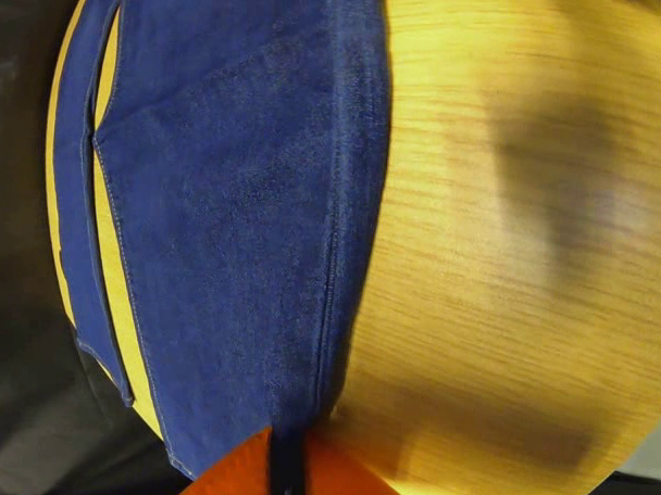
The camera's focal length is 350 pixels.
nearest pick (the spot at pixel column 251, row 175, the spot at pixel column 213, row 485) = spot at pixel column 213, row 485
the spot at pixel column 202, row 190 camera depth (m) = 0.141
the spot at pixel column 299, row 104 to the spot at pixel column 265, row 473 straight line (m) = 0.134
